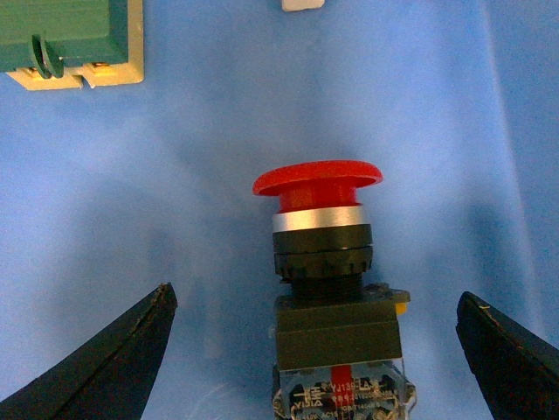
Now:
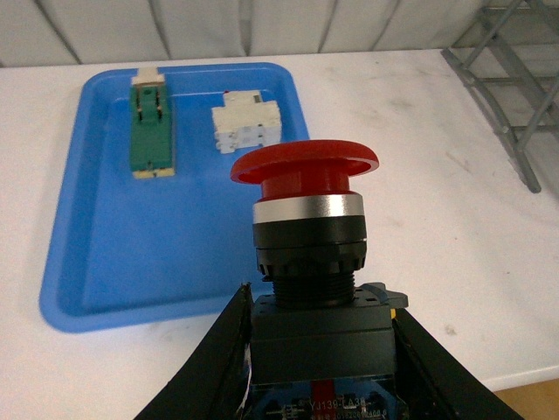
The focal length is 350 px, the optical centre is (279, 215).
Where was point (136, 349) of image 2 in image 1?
out of view
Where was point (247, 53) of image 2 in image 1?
out of view
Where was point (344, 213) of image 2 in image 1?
moved
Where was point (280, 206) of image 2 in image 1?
moved
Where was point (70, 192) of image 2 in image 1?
out of view
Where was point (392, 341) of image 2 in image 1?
on the gripper
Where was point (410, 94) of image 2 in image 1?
out of view
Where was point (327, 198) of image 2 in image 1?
moved
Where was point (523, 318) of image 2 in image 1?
out of view
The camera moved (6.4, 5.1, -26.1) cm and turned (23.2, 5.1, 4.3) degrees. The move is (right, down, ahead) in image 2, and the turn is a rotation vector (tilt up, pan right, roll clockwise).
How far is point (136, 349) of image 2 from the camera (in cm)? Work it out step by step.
In image 1: out of view, so can't triangulate
Estimated depth ≈ 30.3 cm
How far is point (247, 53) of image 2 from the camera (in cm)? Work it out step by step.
In image 1: out of view, so can't triangulate
Estimated depth ≈ 51.5 cm
